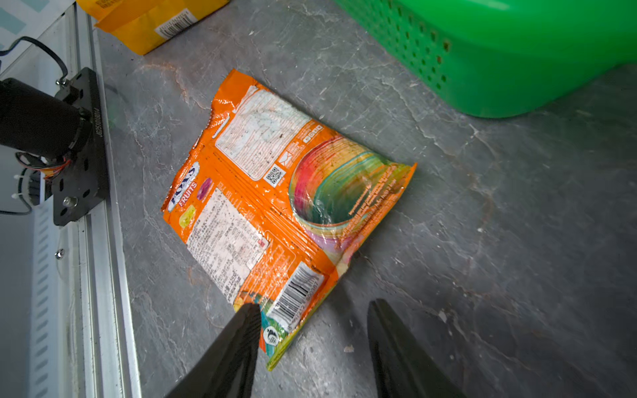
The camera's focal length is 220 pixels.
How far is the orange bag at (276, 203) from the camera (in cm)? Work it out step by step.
True span ≈ 12.0 cm
Endpoints: (226, 298), (320, 123)
Span in the image = √((320 - 226)² + (298 - 123)²) = 199 px
Depth = focal length × true span / span in the image = 220 × 12.0 / 199 = 13.3 cm
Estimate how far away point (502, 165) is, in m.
0.126
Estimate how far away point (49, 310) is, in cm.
21.7
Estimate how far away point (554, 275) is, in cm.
10.8
